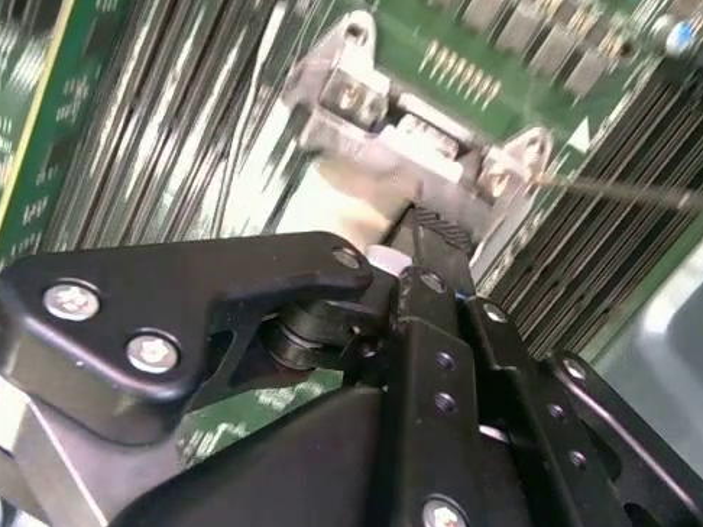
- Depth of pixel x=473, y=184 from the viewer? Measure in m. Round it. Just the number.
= 0.16
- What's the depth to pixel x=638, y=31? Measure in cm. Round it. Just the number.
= 14
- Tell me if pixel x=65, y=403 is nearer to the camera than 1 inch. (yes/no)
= no
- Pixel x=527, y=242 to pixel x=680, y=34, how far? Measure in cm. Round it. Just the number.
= 7
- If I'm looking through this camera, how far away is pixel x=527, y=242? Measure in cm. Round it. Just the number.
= 17
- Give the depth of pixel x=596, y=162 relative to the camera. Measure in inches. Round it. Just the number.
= 6
